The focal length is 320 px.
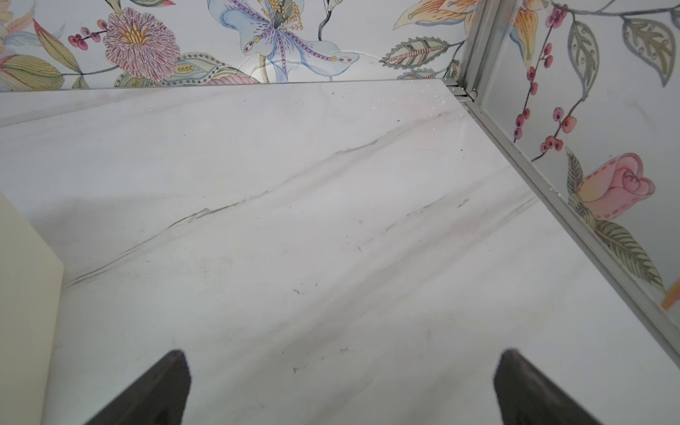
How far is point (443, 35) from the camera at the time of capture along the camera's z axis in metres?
0.447

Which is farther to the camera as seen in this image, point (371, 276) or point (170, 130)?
point (170, 130)

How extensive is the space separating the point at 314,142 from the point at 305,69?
0.616ft

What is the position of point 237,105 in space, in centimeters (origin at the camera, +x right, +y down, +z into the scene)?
(-12.2, -12.0, 36.7)

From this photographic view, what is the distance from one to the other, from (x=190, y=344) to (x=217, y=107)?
10.36 inches

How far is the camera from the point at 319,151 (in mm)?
314

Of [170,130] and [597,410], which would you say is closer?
[597,410]

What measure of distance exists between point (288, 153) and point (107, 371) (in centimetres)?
20.5

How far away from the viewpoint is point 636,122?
269 millimetres

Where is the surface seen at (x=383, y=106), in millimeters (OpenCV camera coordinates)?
(52, -121, 377)

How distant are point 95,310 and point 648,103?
17.14 inches

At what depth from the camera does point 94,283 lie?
21.0cm

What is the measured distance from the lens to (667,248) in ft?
0.849

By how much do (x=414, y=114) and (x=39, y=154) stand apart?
38.2cm

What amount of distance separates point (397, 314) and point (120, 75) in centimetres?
46.6

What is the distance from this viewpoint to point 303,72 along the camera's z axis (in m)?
0.457

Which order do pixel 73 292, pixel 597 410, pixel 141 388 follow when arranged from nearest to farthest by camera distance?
1. pixel 141 388
2. pixel 597 410
3. pixel 73 292

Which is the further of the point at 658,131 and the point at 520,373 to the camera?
the point at 658,131

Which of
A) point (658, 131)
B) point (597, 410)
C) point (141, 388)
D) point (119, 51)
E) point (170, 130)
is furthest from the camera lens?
point (119, 51)

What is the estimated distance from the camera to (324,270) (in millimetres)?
223

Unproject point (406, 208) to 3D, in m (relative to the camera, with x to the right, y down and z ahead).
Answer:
(0.055, -0.004, 0.266)

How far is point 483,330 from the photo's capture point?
0.199m

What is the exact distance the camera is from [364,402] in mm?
172
